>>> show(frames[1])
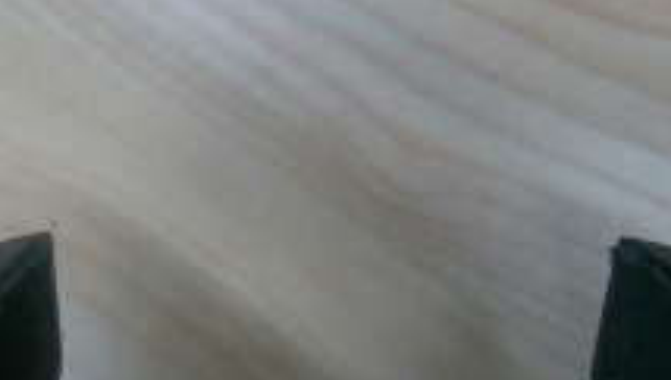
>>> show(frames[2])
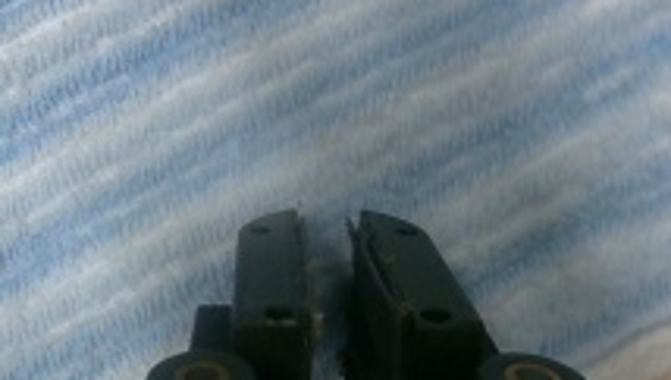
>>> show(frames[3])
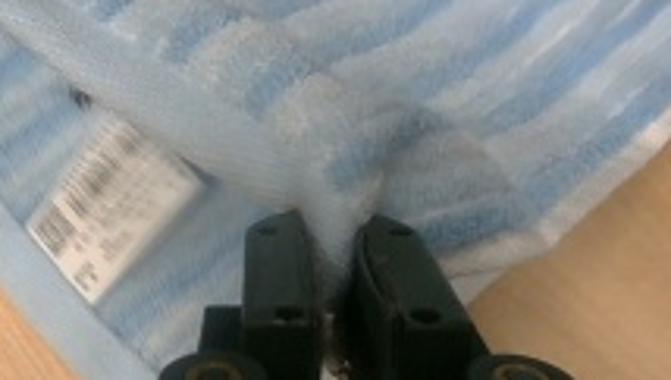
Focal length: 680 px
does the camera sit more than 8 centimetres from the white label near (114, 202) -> Yes.
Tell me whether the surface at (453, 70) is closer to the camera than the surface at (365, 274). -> No.
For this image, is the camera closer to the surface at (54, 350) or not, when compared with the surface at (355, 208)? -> No.
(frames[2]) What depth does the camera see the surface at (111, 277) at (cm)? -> Roughly 11.6 centimetres.
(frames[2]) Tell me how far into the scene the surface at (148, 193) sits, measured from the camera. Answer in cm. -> Roughly 11.8 centimetres.
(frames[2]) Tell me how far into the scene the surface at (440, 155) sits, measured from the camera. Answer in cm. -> Roughly 12.5 centimetres.
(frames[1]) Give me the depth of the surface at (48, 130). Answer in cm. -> Roughly 12.7 centimetres.
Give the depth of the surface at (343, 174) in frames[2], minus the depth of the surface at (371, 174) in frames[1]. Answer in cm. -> -2.0 centimetres.
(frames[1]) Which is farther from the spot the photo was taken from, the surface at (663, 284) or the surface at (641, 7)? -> The surface at (641, 7).
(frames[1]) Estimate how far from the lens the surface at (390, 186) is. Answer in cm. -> Roughly 12.9 centimetres.
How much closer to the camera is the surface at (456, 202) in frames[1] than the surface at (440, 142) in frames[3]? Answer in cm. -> 4.0 centimetres.
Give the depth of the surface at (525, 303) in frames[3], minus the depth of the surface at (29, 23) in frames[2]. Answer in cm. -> 5.9 centimetres.
